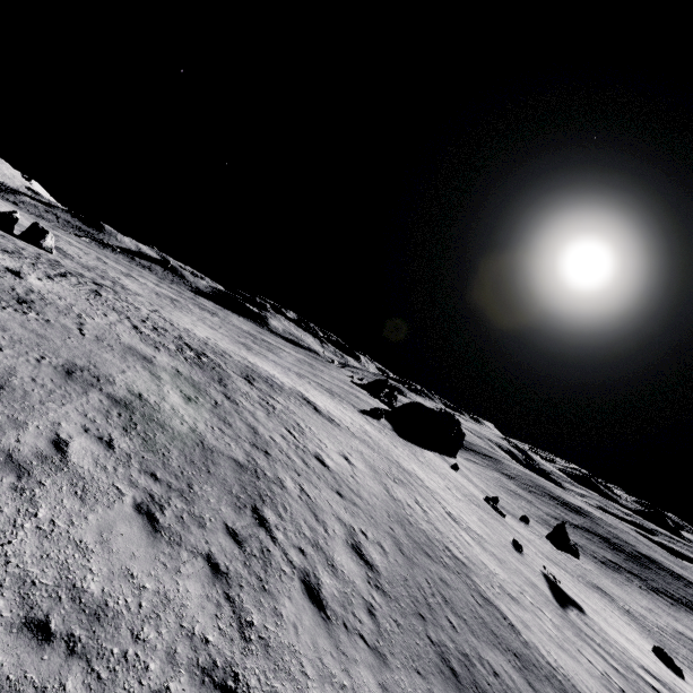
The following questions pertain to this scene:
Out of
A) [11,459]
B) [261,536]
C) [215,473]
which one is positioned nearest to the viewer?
[11,459]

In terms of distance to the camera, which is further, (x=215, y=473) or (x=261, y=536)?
(x=215, y=473)

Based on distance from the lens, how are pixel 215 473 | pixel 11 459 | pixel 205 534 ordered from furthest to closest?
pixel 215 473
pixel 205 534
pixel 11 459

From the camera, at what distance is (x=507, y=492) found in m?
73.7

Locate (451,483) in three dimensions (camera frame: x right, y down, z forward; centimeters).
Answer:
(1084, 1421, 3734)

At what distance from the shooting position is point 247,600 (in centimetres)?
704

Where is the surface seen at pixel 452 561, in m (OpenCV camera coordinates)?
(4.46, 9.06, 15.18)

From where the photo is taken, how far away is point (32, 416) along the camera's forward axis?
306 inches

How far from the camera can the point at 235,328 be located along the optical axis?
7821 cm

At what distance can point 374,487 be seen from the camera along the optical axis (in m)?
17.5

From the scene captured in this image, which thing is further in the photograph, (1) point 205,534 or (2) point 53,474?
(1) point 205,534

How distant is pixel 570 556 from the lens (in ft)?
170

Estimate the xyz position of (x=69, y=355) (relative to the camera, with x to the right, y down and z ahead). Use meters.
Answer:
(-8.90, 0.32, 11.57)

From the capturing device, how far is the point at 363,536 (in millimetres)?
12258

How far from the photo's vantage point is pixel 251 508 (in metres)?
9.72

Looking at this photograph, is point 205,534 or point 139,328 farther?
point 139,328

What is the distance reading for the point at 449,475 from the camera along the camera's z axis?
42814mm

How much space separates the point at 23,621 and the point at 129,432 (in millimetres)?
5413

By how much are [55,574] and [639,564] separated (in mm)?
94855

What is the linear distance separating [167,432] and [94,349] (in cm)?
545

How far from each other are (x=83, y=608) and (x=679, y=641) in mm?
62405

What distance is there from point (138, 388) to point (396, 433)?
36339 millimetres

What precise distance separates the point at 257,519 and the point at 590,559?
2746 inches
